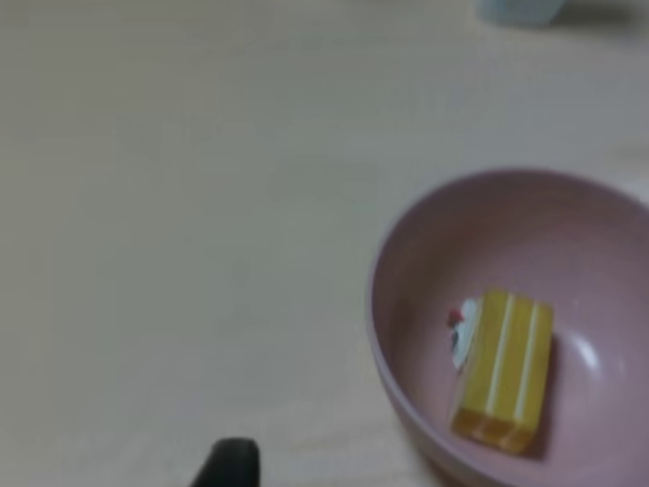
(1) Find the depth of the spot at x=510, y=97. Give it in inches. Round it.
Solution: 21 inches
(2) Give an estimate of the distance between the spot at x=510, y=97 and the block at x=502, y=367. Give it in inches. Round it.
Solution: 8 inches
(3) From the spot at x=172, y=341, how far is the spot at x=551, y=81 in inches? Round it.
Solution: 11 inches
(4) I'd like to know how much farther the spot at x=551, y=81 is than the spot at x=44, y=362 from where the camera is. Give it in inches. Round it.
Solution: 5 inches
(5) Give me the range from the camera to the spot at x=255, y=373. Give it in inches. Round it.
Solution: 16 inches
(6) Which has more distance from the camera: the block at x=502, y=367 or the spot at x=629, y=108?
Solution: the spot at x=629, y=108
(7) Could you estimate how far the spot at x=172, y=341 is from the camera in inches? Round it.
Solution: 16 inches
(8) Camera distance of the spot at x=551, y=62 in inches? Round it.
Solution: 21 inches
